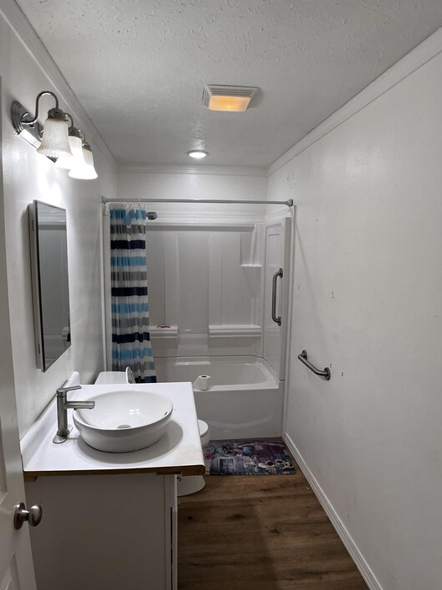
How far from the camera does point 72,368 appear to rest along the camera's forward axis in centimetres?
185

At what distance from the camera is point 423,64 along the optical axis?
50.9 inches

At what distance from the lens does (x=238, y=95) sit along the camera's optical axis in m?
1.74

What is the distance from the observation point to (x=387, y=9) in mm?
1116

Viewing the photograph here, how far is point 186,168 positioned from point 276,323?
1.70 meters

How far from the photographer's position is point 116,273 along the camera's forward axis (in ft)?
8.74

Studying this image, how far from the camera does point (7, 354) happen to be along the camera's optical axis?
864 millimetres

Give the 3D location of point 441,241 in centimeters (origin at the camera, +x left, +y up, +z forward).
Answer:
(-76, 18, 122)

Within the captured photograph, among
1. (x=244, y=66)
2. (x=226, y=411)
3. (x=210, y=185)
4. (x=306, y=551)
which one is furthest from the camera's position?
(x=210, y=185)

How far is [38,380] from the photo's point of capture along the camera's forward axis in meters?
1.39

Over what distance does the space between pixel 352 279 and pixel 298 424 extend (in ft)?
4.33

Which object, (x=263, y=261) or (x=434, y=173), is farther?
(x=263, y=261)

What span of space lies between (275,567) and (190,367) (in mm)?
1898

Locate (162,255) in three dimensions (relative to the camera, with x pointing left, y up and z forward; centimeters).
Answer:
(58, 40, 346)

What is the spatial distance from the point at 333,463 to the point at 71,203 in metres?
2.07

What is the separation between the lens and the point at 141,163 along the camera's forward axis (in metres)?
3.23

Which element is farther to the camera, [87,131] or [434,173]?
[87,131]

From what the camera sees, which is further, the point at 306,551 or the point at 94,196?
the point at 94,196

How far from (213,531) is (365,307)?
149cm

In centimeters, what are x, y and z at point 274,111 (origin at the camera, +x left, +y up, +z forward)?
(-30, 104, 197)

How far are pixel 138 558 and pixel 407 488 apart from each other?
1083mm

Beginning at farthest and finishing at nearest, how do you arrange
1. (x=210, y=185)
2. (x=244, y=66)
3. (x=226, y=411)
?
(x=210, y=185), (x=226, y=411), (x=244, y=66)

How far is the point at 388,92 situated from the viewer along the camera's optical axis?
1504 millimetres
